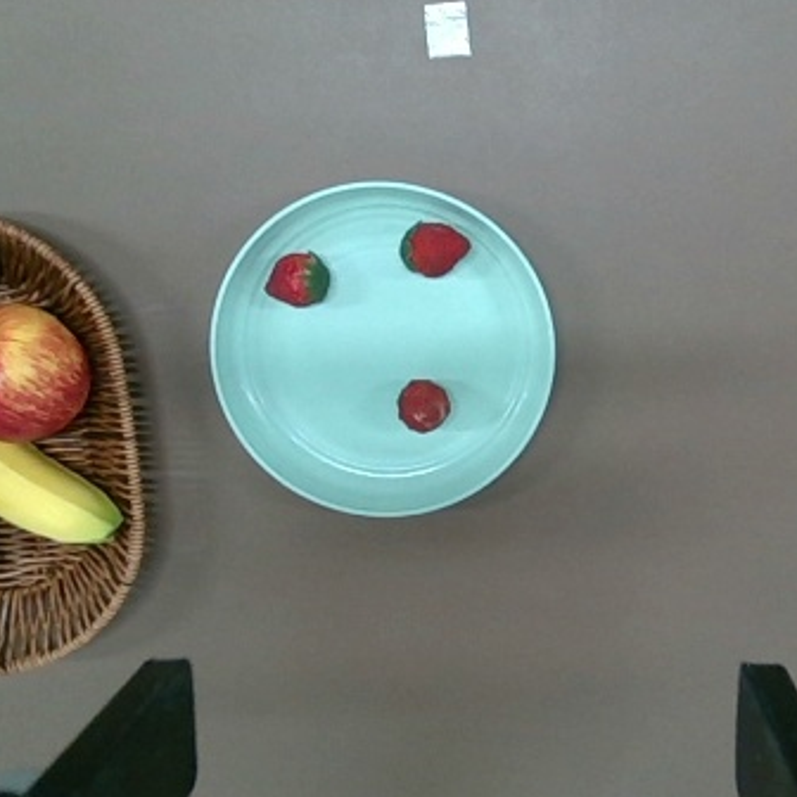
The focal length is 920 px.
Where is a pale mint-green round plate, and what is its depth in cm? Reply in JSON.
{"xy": [311, 378], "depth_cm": 55.5}
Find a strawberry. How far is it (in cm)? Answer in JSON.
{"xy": [432, 247], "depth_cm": 51.7}
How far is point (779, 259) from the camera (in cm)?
55.2
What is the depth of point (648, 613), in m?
0.590
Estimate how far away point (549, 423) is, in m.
0.567
